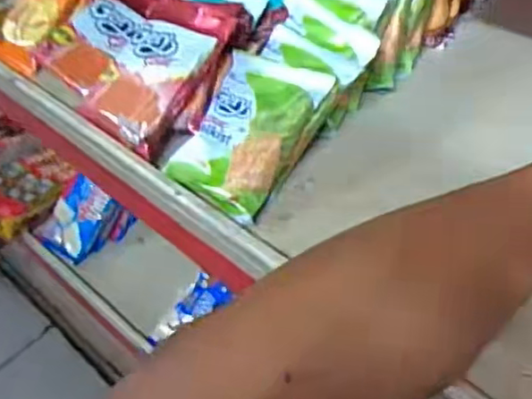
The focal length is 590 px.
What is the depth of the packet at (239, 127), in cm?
36.3
